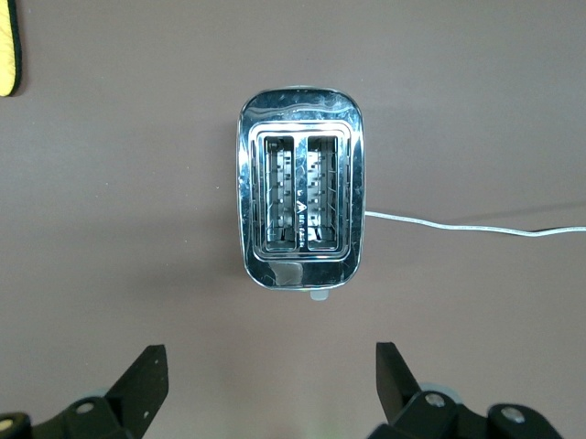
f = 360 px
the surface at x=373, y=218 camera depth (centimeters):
61.8
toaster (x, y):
x=301, y=213
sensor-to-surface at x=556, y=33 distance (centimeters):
57.0
